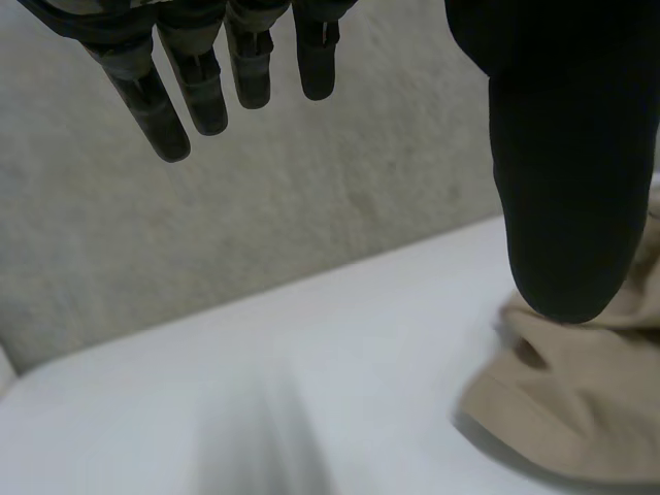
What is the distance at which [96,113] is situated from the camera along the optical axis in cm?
56.4

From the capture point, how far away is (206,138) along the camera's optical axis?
612 mm

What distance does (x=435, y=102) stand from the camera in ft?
2.293

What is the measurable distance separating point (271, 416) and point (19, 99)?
0.531 m

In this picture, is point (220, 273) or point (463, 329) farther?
point (220, 273)

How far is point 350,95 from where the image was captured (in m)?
0.656

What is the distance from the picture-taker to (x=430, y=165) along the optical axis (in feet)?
2.380

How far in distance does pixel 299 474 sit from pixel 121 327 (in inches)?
17.41

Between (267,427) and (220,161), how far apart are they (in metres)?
0.406

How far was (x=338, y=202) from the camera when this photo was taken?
0.695m

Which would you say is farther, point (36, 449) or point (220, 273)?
point (220, 273)

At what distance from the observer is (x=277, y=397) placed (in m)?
0.420

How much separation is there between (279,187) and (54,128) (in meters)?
0.325

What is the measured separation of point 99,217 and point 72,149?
101mm

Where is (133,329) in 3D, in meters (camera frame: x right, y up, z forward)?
(-0.318, -0.127, 0.649)

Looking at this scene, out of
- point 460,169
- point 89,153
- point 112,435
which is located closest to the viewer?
point 112,435

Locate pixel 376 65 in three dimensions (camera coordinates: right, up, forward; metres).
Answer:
(0.075, 0.302, 0.655)

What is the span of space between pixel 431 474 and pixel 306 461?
105mm

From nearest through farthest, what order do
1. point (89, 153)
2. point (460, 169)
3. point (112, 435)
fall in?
point (112, 435) < point (89, 153) < point (460, 169)

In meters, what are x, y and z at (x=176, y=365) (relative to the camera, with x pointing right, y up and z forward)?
(-0.199, -0.148, 0.520)

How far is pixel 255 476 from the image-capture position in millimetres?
338

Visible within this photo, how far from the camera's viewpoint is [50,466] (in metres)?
0.387
